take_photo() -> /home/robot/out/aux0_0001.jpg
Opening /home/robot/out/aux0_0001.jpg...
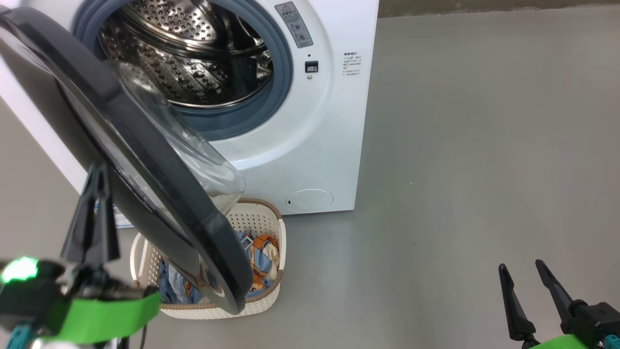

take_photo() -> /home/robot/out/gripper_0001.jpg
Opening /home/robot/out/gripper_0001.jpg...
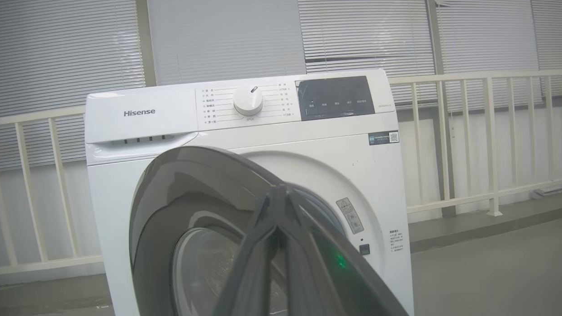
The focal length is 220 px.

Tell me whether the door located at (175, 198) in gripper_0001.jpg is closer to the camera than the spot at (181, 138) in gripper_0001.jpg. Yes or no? yes
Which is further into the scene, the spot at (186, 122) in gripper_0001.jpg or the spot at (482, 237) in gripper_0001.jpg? the spot at (482, 237) in gripper_0001.jpg
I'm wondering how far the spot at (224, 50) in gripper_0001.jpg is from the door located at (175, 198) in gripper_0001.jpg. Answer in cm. 105 centimeters
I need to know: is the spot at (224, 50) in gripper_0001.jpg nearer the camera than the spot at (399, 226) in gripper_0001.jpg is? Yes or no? no
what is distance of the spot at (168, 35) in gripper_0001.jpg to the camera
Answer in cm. 106 centimeters
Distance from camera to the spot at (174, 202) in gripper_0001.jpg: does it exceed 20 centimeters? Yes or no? yes
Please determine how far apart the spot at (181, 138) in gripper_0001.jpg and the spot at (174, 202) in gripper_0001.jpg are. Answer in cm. 19 centimeters
